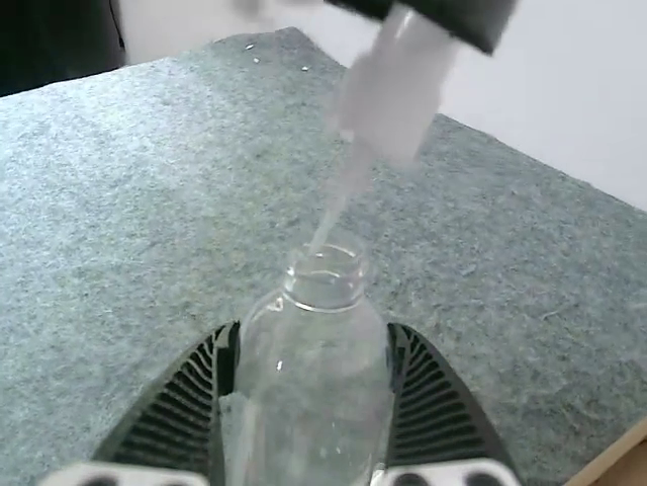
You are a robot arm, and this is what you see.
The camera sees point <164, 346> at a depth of 274 mm.
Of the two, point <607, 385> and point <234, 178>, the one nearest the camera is point <607, 385>.
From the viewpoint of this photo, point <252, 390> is 124 mm away.
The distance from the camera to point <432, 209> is 385 mm.
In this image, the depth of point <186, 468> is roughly 78 mm.
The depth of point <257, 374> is 123 mm.
